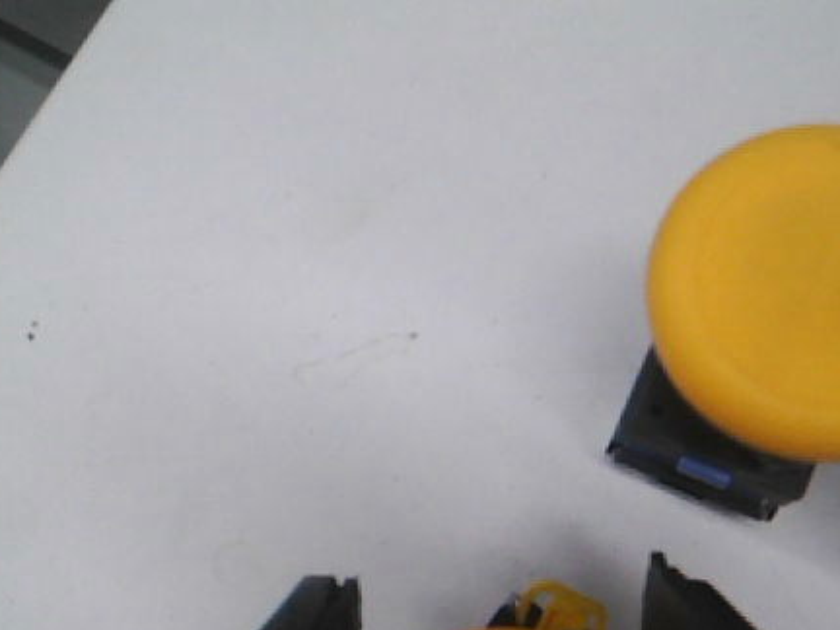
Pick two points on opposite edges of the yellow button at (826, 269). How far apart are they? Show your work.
Real size ~ 3.7 cm
Edge pixels: (826, 127), (826, 459)
Apparent size = 459 - 127 = 332 px
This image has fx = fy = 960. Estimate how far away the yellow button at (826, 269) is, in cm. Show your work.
Distance from the camera = focal length * real size / apparent size = 960 * 3.7 / 332 = 10.7 cm
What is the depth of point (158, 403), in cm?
18.3
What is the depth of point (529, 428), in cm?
17.9
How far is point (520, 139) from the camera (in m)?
0.19
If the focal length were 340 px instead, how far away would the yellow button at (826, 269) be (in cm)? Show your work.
Distance from the camera = focal length * real size / apparent size = 340 * 3.7 / 332 = 3.8 cm
